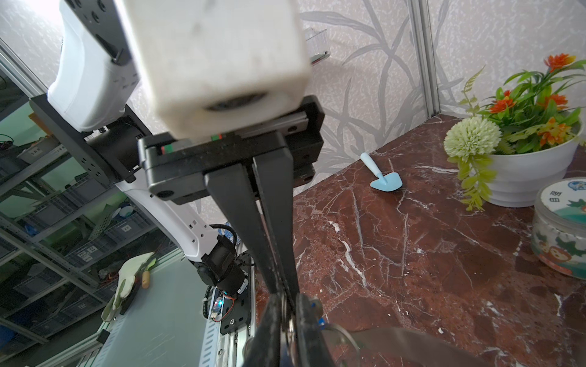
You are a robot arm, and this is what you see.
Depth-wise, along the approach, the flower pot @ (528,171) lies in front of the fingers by twenty-one centimetres.
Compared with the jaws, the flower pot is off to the right.
